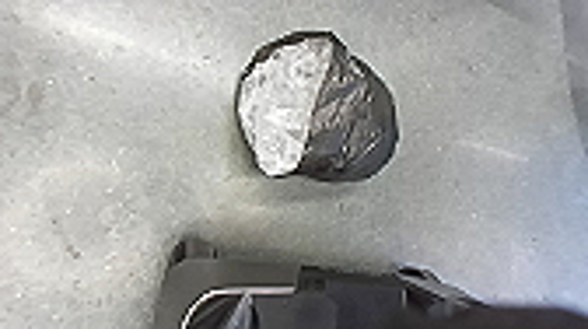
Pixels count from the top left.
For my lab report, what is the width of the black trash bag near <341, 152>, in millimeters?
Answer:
326 mm.
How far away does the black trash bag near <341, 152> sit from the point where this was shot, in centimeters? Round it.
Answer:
62 cm.
